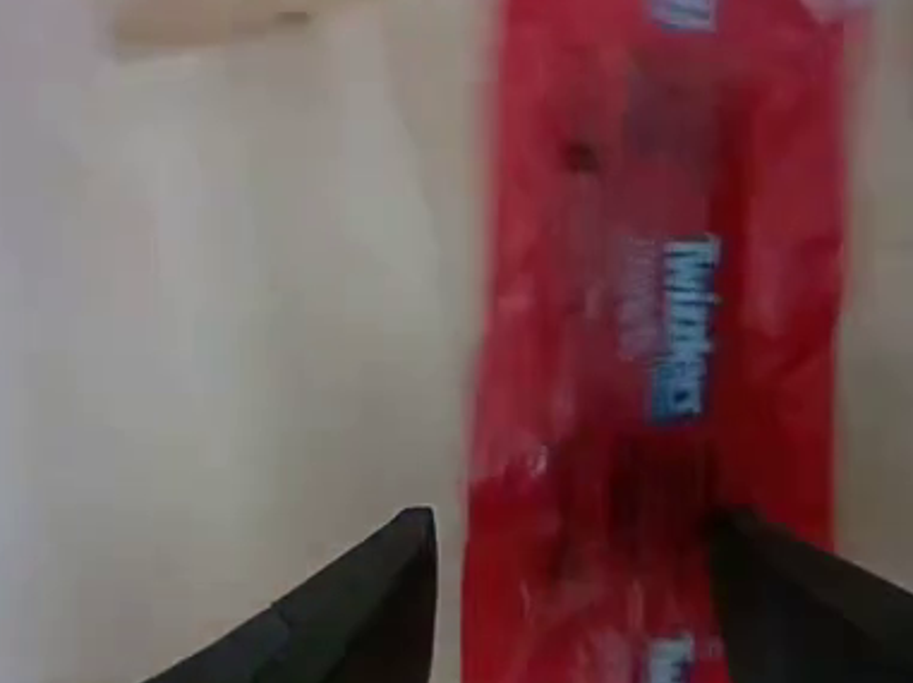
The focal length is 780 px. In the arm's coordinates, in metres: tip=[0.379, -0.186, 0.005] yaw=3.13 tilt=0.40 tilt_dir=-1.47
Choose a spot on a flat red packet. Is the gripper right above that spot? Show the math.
Flat red packet: at (662, 363)
Spot straight below the gripper: (577, 541)
Offset right in the picture ~ 0.012 m
Offset up in the picture ~ 0.025 m
Picture right, in the arm's axes = (cos(yaw), sin(yaw)) = (cos(3.13), sin(3.13)) = (-1.000, 0.012)
Picture up, in the arm's axes = (-sin(yaw), cos(yaw)) = (-0.012, -1.000)
Move = offset right * picture right + offset up * picture up = 0.012 * (-1.000, 0.012) + 0.025 * (-0.012, -1.000) = (-0.012, -0.025) m
New position = tip + move = (0.379, -0.186) + (-0.012, -0.025) = (0.367, -0.211) m
Length of the move = sqrt((-0.012)**2 + (-0.025)**2) = 0.028 m
Lined up (within 0.02 m)? 0.028 >= 0.02, so no
